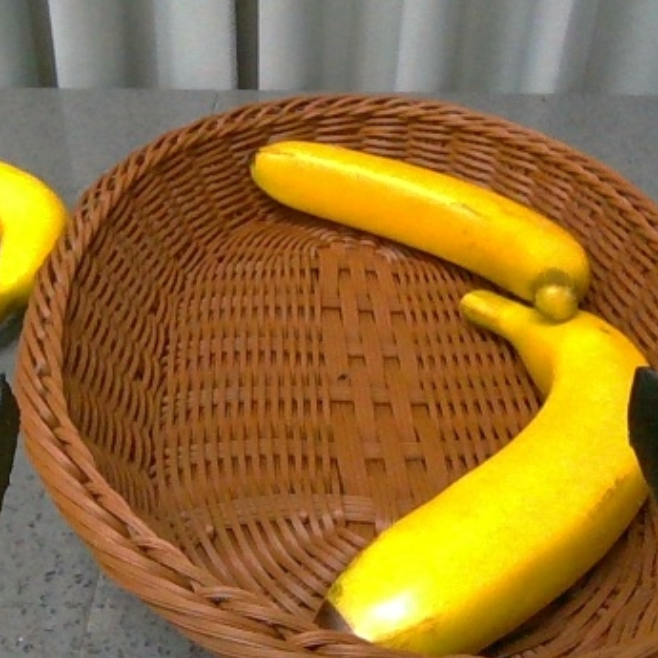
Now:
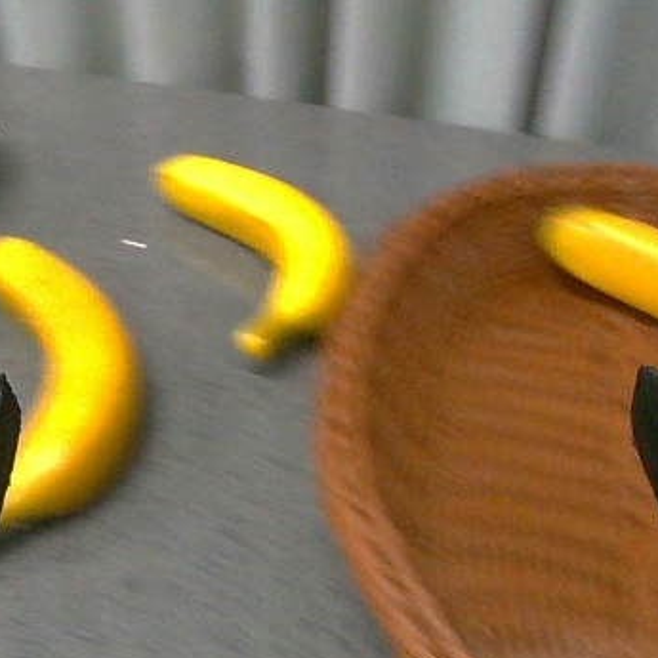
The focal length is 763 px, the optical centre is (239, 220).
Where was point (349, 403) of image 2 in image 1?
[49, 345]
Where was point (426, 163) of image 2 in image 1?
[149, 127]
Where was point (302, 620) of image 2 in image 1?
[39, 575]
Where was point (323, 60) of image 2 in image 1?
[38, 42]
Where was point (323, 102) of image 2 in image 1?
[46, 85]
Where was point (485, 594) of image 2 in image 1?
[215, 500]
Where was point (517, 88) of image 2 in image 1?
[227, 48]
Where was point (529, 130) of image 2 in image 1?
[246, 86]
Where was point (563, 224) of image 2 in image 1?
[263, 155]
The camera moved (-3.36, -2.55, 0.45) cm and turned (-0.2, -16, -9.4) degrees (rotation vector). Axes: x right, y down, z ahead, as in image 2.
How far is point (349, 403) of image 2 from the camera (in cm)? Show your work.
Same point in image 1: (49, 345)
Lens distortion: small
Corrected for the turn = (49, 345) rotated by (0.2, 16, 9.4) degrees = (248, 324)
Parallax in x = 248 - 349 = -101 px
Pixels from centre = 248 - 239 = 9 px
Depth = (focal length · move right - pixels from centre · move ahead) / parallax = (763 · (-3.36) - 9 · 0.45) / (-101) = (-2563.68 - 4.05) / (-101) = -2567.73 / (-101) = 25.4 cm
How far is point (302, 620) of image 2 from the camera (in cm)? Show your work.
Same point in image 1: (39, 575)
Lens distortion: small
Corrected for the turn = (39, 575) rotated by (0.2, 16, 9.4) degrees = (204, 538)
Parallax in x = 204 - 302 = -98 px
Pixels from centre = 204 - 239 = -35 px
Depth = (focal length · move right - pixels from centre · move ahead) / parallax = (763 · (-3.36) - (-35) · 0.45) / (-98) = (-2563.68 - (-15.75)) / (-98) = -2547.93 / (-98) = 26.0 cm
